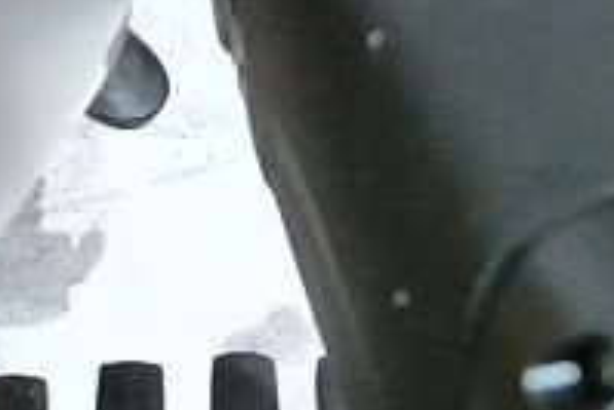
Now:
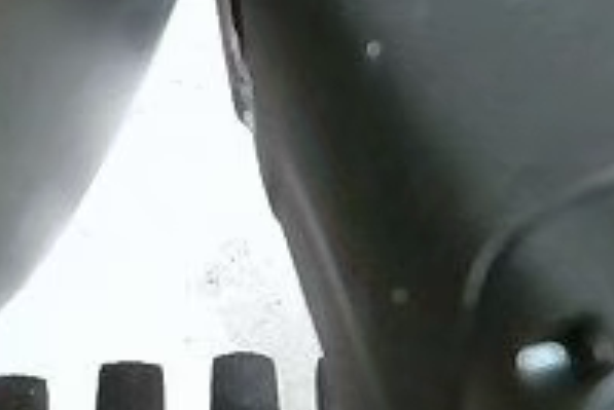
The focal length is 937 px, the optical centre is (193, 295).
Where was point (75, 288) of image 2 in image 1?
[110, 319]
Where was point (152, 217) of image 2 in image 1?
[204, 267]
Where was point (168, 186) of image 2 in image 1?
[227, 240]
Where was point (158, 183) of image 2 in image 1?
[218, 235]
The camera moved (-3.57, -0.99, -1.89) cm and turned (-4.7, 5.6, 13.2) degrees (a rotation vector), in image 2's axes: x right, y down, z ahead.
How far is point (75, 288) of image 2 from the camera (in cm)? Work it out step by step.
Match in image 1: (110, 319)
Lens distortion: small
With the camera's turn undone = (110, 319) rotated by (4.7, -5.6, -13.2) degrees = (16, 272)
Shift in x = 16 − 75 = -59 px
Pixels from centre = 16 − 193 = -177 px
Depth = (focal length × move right − pixels from centre × move ahead) / shift = (937 × (-3.57) − (-177) × (-1.89)) / (-59) = (-3345.09 − 334.53) / (-59) = -3679.62 / (-59) = 62.4 cm
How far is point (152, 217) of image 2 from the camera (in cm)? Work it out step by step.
Match in image 1: (204, 267)
Lens distortion: small
With the camera's turn undone = (204, 267) rotated by (4.7, -5.6, -13.2) degrees = (97, 199)
Shift in x = 97 − 152 = -55 px
Pixels from centre = 97 − 193 = -96 px
Depth = (focal length × move right − pixels from centre × move ahead) / shift = (937 × (-3.57) − (-96) × (-1.89)) / (-55) = (-3345.09 − 181.44) / (-55) = -3526.53 / (-55) = 64.1 cm
